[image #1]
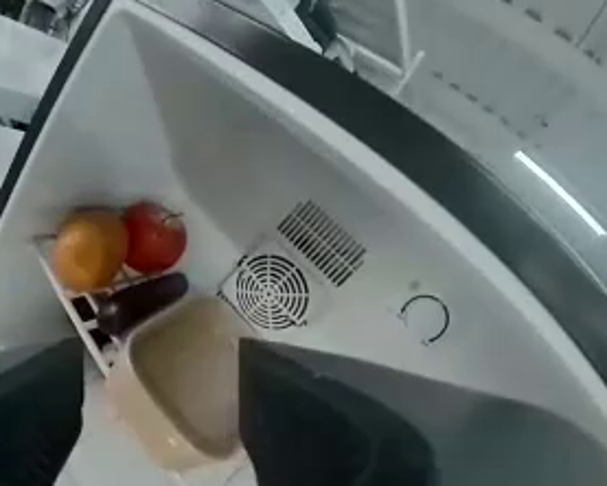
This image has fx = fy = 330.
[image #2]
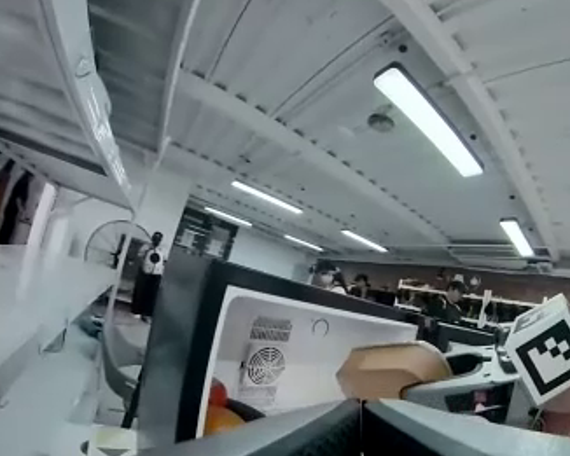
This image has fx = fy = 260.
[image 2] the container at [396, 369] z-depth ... 0.24 metres
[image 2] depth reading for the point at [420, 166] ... 2.66 metres
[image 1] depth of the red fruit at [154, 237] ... 0.32 metres
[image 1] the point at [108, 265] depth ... 0.25 metres
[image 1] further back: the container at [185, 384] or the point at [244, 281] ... the point at [244, 281]
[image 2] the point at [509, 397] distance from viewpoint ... 0.15 metres
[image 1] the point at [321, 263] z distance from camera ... 0.36 metres
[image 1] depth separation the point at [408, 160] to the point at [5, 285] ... 0.12 metres
